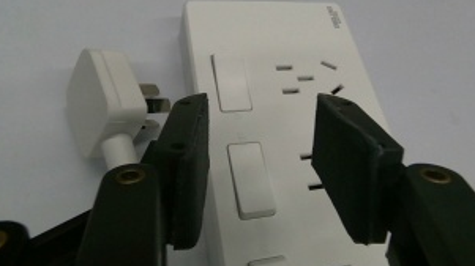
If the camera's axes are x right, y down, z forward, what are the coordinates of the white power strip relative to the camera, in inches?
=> 0.6, -1.2, 6.4
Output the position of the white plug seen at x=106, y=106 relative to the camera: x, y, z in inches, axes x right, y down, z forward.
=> -1.8, -0.2, 4.8
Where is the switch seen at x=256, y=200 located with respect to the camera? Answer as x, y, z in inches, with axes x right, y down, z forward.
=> 0.3, 1.2, 5.0
